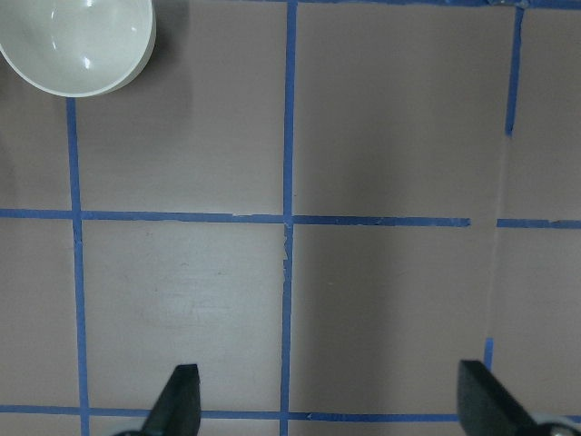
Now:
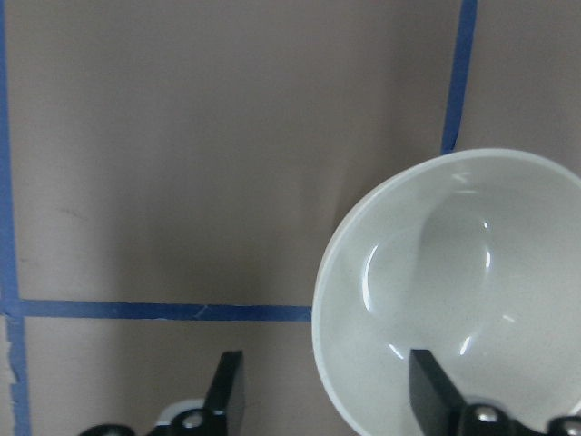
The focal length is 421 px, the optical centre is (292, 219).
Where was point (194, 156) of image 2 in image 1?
[353, 126]
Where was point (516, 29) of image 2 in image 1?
[545, 49]
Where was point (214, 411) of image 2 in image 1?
on the gripper
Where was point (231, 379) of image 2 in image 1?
on the gripper
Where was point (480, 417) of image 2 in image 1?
on the gripper
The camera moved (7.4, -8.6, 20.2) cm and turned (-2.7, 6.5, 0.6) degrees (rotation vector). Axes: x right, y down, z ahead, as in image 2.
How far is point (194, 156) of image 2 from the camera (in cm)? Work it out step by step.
Match in image 1: (353, 126)
Lens distortion: small
Without the rotation = (353, 126) rotated by (2.7, -6.5, -0.6) degrees = (304, 106)
Shift in x = 304 - 194 = 110 px
Pixels from centre = 304 - 292 = 12 px
Depth = (focal length * move right - pixels from centre * move ahead) / shift = (421 * 7.4 - 12 * 20.2) / 110 = (3115.4 - 242.4) / 110 = 2873 / 110 = 26.1 cm
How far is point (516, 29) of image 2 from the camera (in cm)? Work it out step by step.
Match in image 1: (545, 49)
Lens distortion: small
Without the rotation = (545, 49) rotated by (2.7, -6.5, -0.6) degrees = (486, 34)
Shift in x = 486 - 516 = -30 px
Pixels from centre = 486 - 292 = 194 px
Depth = (focal length * move right - pixels from centre * move ahead) / shift = (421 * 7.4 - 194 * 20.2) / (-30) = (3115.4 - 3918.8) / (-30) = -803.4 / (-30) = 26.8 cm
